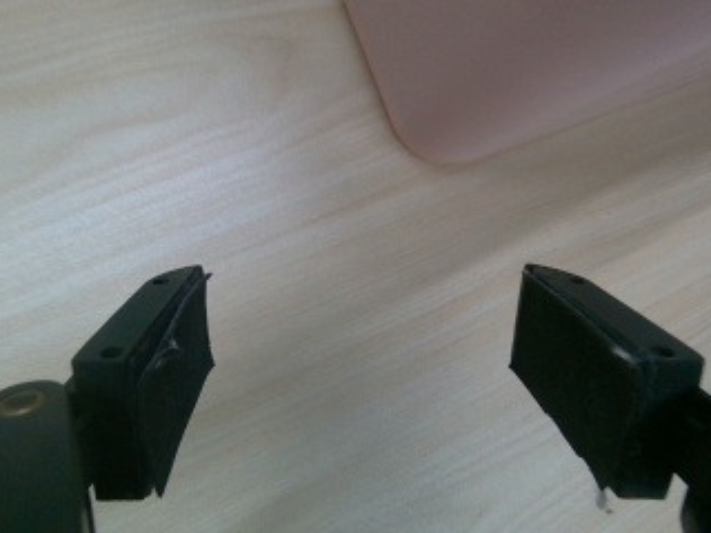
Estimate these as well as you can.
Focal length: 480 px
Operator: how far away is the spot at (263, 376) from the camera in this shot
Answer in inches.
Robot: 6.2 in
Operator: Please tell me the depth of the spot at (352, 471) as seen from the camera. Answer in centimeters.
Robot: 16.7 cm
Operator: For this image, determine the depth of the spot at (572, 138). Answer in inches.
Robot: 8.0 in
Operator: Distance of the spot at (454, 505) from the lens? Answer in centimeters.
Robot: 17.9 cm
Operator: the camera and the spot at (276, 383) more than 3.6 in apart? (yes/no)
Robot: Yes
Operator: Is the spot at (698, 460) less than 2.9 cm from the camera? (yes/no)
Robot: No
